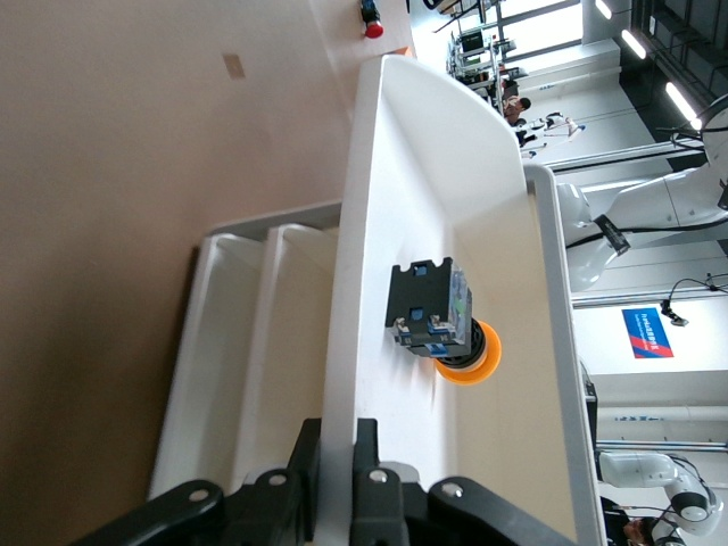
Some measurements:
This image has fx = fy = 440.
Q1. Report the depth value at the surface at x=294, y=327. Round it.
A1. approximately 14 inches

Q2. Verify: the surface at x=676, y=496 has smaller depth from the camera than the surface at x=430, y=457.
A2. no

Q3. Which one's further back, the surface at x=468, y=344 or the surface at x=125, y=373?
A3. the surface at x=125, y=373

Q4. What's the camera's distance to the surface at x=176, y=66? Round it.
A4. approximately 15 inches

Q5. How far is the surface at x=104, y=265 from where the picture was taken? Round it.
A5. approximately 12 inches

Q6. Give the 3D distance separating the surface at x=294, y=327 and the surface at x=104, y=265. Round it.
A6. approximately 5 inches

